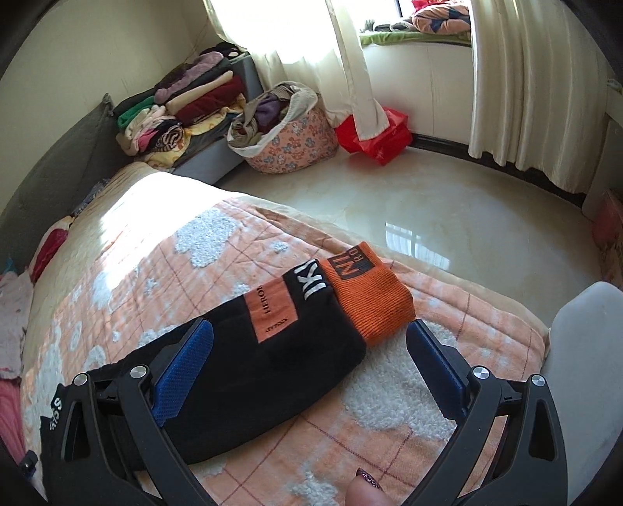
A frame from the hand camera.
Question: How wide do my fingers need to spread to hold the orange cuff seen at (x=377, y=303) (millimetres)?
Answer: 47 mm

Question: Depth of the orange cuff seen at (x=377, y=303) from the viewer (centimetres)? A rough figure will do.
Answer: 16 cm

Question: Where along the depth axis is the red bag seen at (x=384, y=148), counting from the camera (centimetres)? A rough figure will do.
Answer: 110 cm

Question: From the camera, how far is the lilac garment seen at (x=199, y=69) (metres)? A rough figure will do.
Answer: 1.11 m

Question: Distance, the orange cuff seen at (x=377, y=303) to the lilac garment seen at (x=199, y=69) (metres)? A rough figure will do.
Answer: 1.76 m

